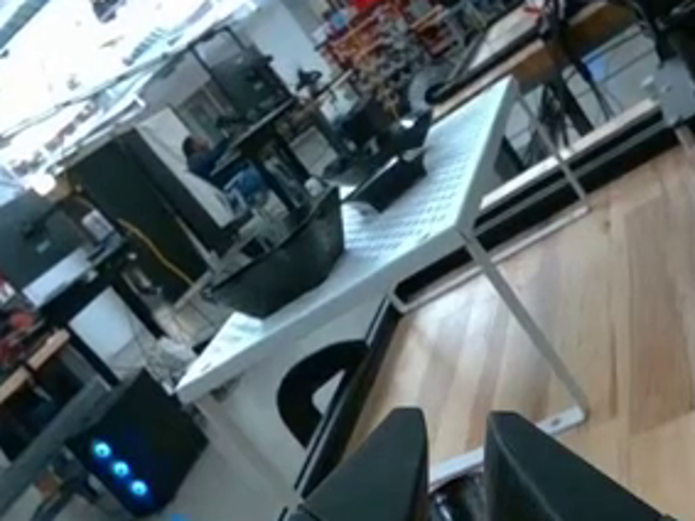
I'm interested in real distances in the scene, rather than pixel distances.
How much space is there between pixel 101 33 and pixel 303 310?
15.315 feet

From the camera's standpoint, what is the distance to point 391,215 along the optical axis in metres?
0.519

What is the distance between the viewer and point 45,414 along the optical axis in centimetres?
355.4

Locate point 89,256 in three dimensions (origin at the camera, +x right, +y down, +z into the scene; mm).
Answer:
(-1277, -12, 4042)

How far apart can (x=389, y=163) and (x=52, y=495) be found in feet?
11.436

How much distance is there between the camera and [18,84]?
4540mm

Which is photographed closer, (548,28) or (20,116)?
(548,28)

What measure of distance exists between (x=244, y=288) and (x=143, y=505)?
327.7 cm

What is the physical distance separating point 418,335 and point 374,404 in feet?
0.306

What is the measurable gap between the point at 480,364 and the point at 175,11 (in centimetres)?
463.3

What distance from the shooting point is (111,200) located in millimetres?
4560

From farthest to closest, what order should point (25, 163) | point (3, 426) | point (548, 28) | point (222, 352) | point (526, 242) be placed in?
point (25, 163) → point (3, 426) → point (548, 28) → point (526, 242) → point (222, 352)

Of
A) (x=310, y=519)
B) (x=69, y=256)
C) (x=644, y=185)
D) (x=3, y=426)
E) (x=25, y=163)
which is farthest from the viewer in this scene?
(x=25, y=163)

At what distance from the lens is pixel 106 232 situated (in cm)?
414.8

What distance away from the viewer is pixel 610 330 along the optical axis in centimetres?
51.0

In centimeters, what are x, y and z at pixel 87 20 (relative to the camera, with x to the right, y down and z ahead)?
(-147.4, -135.4, 470.1)

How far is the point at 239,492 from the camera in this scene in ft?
10.149

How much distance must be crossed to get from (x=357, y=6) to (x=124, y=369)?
2.511 meters

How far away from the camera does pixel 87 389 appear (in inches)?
144.64

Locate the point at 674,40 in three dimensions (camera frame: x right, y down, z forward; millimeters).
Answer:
(283, -190, 683)

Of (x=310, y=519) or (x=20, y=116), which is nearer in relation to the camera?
(x=310, y=519)

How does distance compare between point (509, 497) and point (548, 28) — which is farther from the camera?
point (548, 28)

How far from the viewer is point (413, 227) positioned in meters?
0.456
